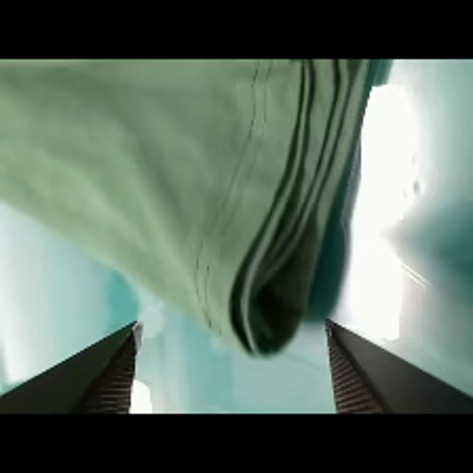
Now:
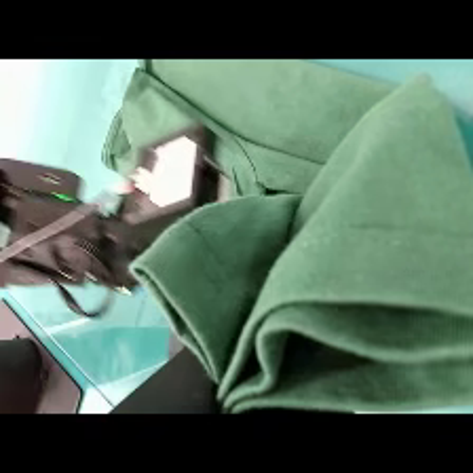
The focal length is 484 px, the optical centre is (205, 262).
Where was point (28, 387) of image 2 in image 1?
out of view
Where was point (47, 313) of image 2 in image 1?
out of view
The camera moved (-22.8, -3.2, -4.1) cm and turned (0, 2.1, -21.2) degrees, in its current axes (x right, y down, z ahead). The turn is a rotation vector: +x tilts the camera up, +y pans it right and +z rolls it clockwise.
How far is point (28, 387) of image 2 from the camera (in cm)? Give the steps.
Same point in image 1: out of view, so can't triangulate
Depth by eye ≈ 68.9 cm
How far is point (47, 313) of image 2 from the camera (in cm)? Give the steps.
Same point in image 1: out of view, so can't triangulate
Depth by eye ≈ 67.9 cm
